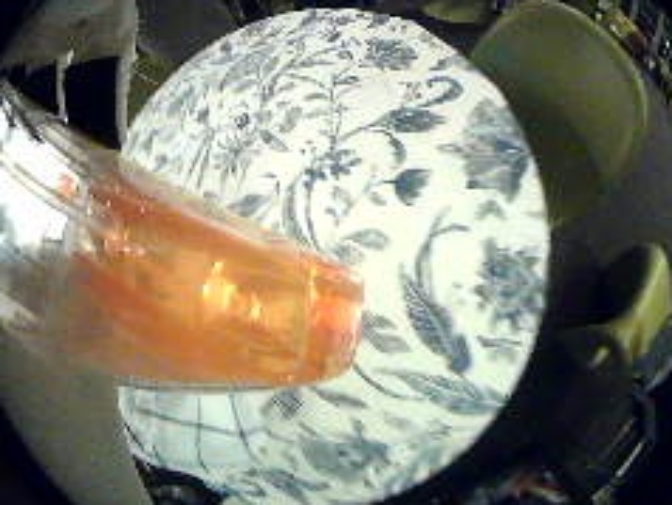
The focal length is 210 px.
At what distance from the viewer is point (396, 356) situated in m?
0.17

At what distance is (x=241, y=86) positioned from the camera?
0.27 m

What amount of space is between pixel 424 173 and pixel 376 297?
0.12m

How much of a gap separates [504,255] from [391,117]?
0.573ft

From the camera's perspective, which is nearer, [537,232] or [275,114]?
[537,232]

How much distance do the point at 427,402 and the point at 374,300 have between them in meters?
0.10

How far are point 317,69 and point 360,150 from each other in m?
0.16

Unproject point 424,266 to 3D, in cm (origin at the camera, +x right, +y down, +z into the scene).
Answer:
(7.4, 1.3, 17.0)

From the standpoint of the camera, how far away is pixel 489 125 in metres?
0.16

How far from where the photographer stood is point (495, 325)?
14.8 cm

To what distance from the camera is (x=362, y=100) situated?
203 mm

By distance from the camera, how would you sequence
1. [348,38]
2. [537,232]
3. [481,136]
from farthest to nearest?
[348,38] > [481,136] > [537,232]

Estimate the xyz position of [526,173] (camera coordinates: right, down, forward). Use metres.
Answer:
(0.184, -0.071, 0.149)

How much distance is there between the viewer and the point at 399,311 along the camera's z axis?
0.17 metres

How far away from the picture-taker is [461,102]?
17.2 centimetres

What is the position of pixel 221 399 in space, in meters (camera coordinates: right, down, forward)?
(-0.115, 0.151, 0.177)

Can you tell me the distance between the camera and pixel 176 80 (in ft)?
1.17

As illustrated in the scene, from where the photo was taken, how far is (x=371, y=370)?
6.75 inches

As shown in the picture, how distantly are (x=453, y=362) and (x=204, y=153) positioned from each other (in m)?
0.39

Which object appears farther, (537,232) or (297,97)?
(297,97)

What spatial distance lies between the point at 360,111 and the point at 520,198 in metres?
0.19

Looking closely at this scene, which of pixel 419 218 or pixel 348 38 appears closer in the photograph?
pixel 419 218

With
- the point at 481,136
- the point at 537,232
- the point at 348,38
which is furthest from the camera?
the point at 348,38
